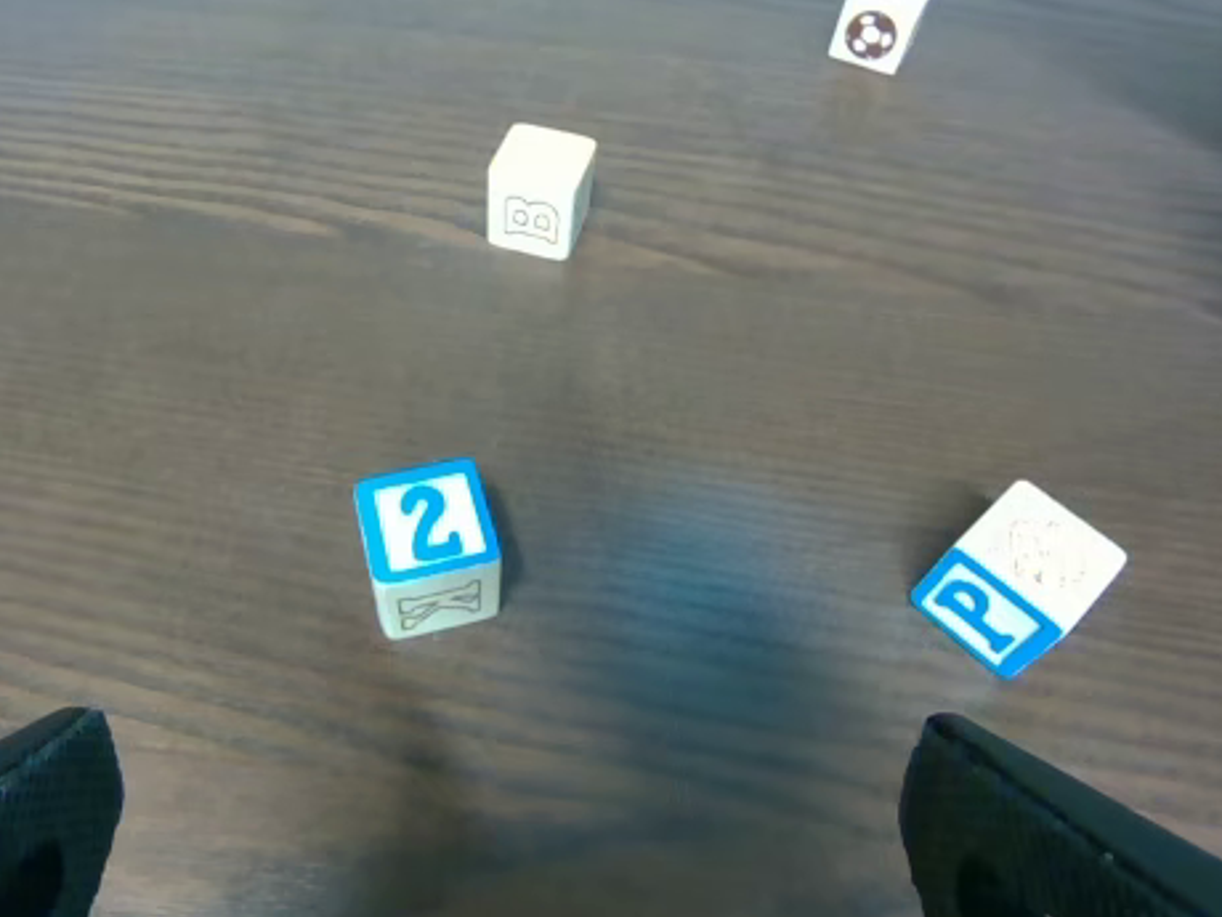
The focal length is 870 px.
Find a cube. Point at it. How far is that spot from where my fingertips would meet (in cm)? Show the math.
Where the fingertips would meet: at (493, 759), depth ≈ 9.5 cm
Cube: at (1024, 572), depth ≈ 19.9 cm
Forward = object depth - fingertip depth = 19.9 - 9.5 = 10.4 cm
Right of the fingertips ≈ 12.2 cm
Down from the fingertips ≈ -0.6 cm
Straight-line distance = sqrt(forward^2 + right^2 + down^2) = sqrt(10.4^2 + 12.2^2 + (-0.6)^2) = 16.0 cm
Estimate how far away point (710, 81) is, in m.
0.370
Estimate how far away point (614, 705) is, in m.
0.210
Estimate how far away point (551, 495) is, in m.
0.245
